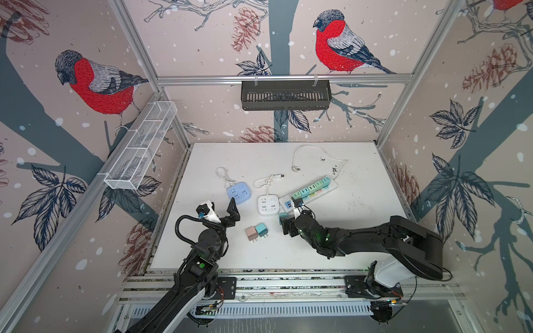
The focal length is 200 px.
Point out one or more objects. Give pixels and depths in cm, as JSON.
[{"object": "teal charger beside pink", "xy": [262, 230], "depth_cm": 86.8}, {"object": "pink USB charger plug", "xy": [251, 232], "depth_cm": 87.0}]
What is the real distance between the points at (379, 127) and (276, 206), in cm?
78.2
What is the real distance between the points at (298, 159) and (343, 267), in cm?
56.8
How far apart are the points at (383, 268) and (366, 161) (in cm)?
65.6
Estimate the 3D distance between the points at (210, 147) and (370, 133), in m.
0.974
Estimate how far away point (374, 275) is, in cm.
63.7
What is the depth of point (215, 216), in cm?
69.2
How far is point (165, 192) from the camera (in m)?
1.074
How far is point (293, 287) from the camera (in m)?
0.764
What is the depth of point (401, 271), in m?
0.517
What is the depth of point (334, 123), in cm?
118.0
